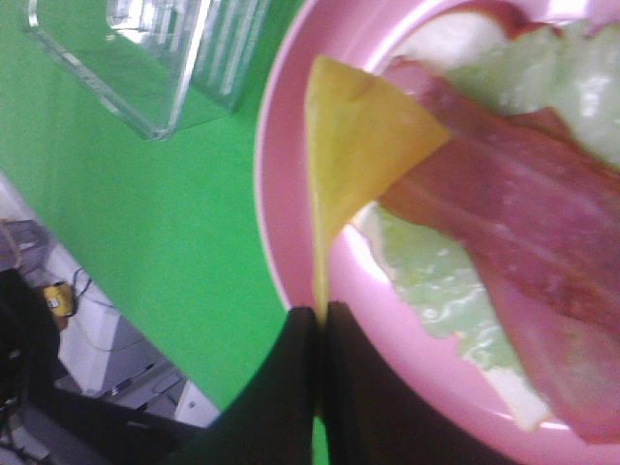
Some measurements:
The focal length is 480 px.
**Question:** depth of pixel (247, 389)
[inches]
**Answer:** 3.2 in

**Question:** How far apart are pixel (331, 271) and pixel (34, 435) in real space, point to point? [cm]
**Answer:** 41.3 cm

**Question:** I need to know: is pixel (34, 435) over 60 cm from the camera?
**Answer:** nope

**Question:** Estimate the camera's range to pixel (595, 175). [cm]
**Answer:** 13.9 cm

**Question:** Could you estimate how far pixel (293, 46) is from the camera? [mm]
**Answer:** 188 mm

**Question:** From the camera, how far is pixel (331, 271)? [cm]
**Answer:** 22.5 cm

